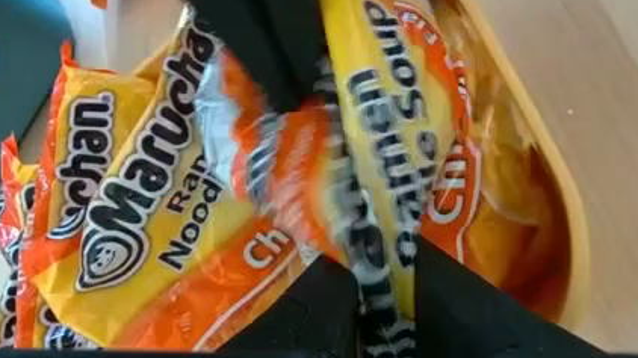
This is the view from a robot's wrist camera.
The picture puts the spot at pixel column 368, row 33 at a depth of 10 centimeters.
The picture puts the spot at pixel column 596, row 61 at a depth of 17 centimeters.
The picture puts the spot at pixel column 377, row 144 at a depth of 9 centimeters.
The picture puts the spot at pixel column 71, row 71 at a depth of 18 centimeters.
